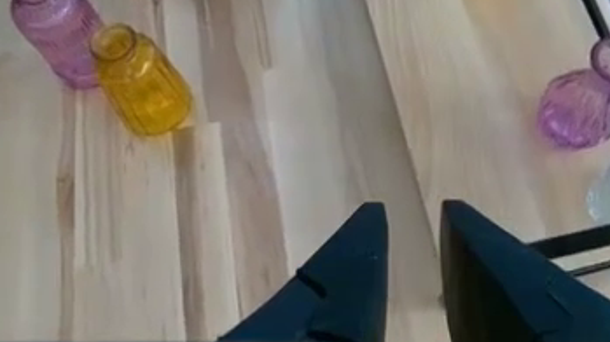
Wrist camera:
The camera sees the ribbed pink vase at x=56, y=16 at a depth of 18.2 inches.
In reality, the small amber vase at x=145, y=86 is 2.2 inches wide.
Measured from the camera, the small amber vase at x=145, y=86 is 18.2 inches away.
